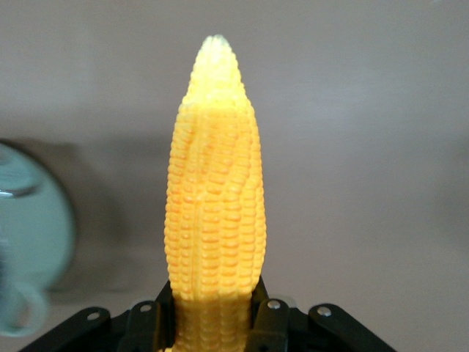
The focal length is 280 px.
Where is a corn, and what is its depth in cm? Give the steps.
Position in the image: (215, 214)
Endpoints: (167, 193), (262, 193)
Span in the image = 262 - 167 = 95 px
Actual span ≈ 4.3 cm
Distance from the camera = focal length × actual span / span in the image = 280 × 4.3 / 95 = 12.7 cm
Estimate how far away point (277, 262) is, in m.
0.43
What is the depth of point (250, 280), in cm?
12.6
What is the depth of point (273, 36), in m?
0.36
